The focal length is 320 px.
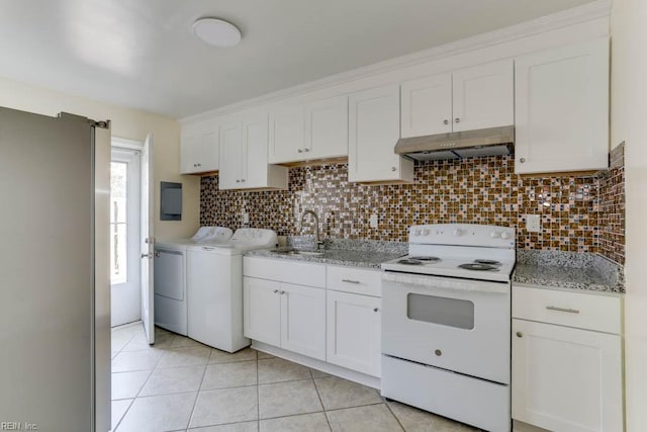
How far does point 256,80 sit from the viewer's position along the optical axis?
2703mm

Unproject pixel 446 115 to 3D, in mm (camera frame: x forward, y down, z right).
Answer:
(2172, -673, 826)

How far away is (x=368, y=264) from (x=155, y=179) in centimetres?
272

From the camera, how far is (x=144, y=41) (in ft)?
6.84

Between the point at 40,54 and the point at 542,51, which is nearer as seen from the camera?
the point at 542,51

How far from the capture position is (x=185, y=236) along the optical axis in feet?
12.7

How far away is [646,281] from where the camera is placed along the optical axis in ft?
3.88

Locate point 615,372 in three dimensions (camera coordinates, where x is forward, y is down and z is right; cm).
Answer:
(150, 73, 135)

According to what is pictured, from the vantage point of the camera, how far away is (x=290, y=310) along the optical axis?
101 inches

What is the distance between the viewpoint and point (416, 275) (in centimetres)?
194

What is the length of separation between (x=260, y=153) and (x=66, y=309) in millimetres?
2154

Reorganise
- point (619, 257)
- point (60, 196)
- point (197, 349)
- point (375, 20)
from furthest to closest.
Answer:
1. point (197, 349)
2. point (375, 20)
3. point (619, 257)
4. point (60, 196)

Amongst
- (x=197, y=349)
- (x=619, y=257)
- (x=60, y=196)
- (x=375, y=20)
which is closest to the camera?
(x=60, y=196)

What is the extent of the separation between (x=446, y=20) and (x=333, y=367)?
8.00 feet

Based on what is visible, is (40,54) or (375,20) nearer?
(375,20)

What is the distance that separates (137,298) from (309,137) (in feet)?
8.88

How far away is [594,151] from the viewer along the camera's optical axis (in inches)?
69.2

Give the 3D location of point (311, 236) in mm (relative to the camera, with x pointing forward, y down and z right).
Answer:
(3119, 195, -112)

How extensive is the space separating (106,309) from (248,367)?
1.48 metres

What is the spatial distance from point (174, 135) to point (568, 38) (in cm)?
374

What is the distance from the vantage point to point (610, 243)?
1.74m

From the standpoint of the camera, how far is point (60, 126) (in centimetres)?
119
